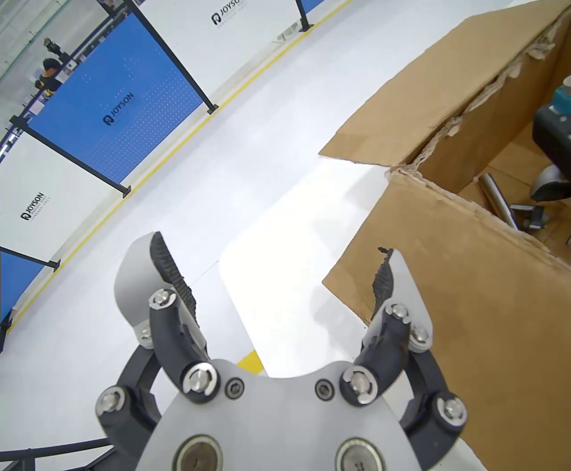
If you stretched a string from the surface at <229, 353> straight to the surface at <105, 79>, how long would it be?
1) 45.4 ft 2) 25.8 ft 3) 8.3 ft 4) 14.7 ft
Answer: 3) 8.3 ft
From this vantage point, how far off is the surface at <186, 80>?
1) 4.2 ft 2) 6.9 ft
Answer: 2) 6.9 ft
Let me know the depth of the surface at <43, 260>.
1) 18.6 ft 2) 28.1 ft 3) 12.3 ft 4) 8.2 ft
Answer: 4) 8.2 ft
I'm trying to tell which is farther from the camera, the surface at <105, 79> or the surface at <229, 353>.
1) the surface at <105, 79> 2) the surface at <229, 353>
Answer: 1) the surface at <105, 79>
